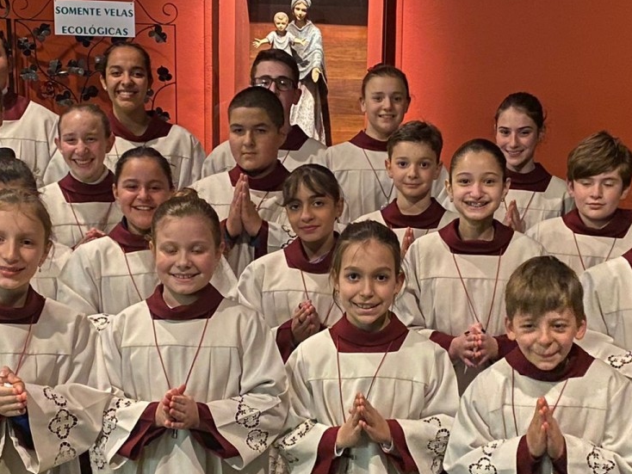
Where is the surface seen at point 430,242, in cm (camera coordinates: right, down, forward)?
(44, 2, 393)

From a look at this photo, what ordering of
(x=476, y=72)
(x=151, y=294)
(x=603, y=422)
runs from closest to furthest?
(x=603, y=422) → (x=151, y=294) → (x=476, y=72)

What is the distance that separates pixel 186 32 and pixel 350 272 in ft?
10.9

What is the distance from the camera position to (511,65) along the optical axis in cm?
575

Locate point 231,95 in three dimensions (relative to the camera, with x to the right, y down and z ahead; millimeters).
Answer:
(-489, -816, 6065)

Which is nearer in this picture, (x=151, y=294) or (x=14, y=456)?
(x=14, y=456)

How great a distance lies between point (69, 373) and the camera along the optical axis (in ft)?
10.7

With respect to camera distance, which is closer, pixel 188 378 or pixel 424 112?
pixel 188 378

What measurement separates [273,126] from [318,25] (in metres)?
1.57

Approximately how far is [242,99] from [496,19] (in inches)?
75.0

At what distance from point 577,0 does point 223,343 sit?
10.9ft

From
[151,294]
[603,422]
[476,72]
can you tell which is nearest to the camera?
[603,422]

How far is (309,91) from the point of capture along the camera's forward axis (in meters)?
5.86

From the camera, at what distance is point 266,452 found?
3.33m

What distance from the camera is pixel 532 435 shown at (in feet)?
9.48

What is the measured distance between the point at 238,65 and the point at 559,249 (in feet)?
8.22

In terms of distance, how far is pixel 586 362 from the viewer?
10.1 feet

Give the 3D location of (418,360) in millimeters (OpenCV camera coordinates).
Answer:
(328, 396, 3272)

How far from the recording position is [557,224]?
4.25m

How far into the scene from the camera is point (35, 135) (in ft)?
17.7

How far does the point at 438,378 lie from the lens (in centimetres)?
329

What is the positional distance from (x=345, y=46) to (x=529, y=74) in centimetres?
105

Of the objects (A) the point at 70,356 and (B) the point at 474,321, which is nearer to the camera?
(A) the point at 70,356
